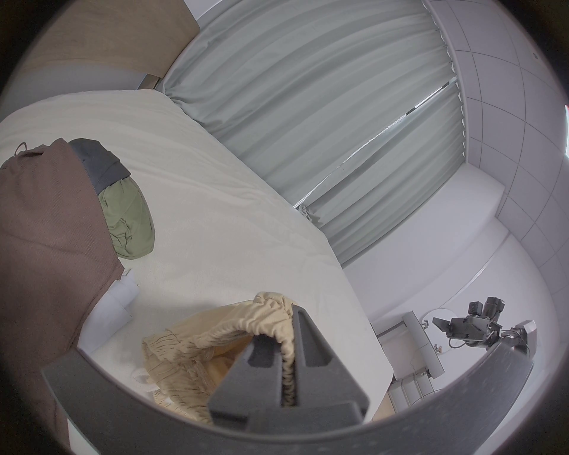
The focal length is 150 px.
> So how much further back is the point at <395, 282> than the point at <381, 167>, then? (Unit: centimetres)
47.0 cm
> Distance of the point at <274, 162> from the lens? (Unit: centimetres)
113.5 cm
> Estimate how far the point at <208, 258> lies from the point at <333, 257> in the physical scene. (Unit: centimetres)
127.0 cm
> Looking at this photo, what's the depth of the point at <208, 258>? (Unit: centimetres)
30.7 cm
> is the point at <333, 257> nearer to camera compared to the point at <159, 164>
no
